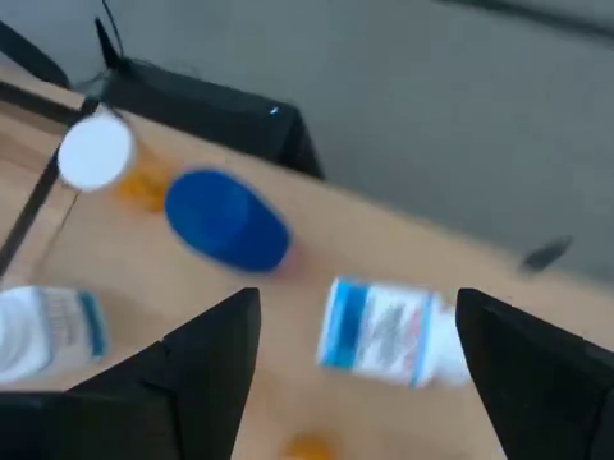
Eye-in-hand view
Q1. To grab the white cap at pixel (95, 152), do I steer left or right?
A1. left

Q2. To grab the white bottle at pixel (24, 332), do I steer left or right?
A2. left

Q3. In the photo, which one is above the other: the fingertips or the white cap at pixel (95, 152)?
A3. the white cap at pixel (95, 152)

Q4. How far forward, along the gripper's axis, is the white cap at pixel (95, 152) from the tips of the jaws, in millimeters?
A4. 144

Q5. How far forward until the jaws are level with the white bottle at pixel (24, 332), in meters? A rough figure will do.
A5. 0.08

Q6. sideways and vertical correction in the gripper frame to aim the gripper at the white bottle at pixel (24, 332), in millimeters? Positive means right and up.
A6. [-164, -66]

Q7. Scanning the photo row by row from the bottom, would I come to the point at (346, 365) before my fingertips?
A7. yes

